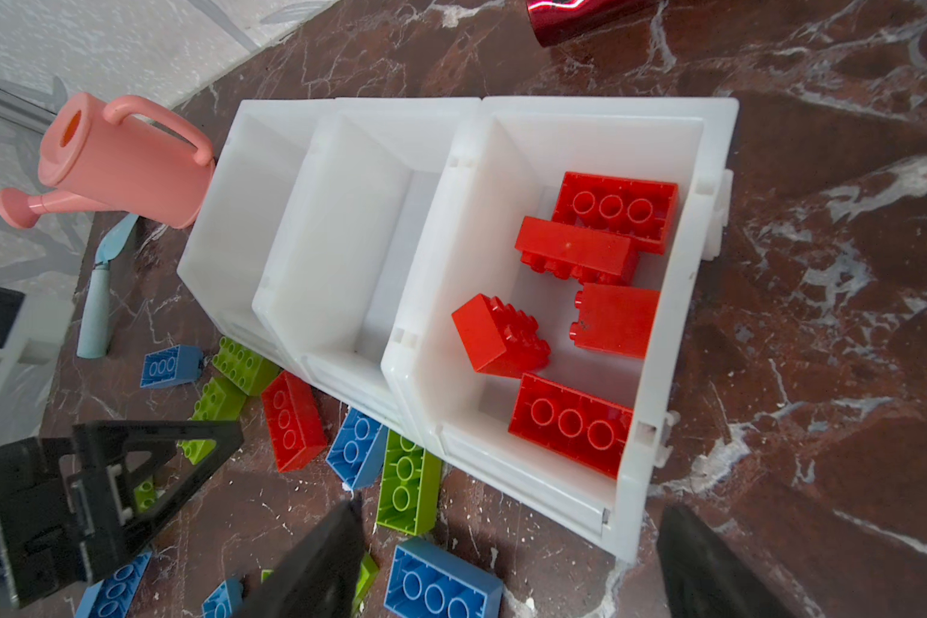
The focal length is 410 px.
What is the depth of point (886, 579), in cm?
16.4
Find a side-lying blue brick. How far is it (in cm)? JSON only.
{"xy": [361, 441], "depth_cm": 27.6}
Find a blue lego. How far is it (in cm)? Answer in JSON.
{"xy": [441, 594], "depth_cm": 23.0}
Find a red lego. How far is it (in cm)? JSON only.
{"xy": [562, 419], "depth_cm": 21.2}
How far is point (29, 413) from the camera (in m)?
0.596
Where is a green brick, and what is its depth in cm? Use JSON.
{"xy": [409, 489], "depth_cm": 24.9}
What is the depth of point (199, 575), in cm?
34.5
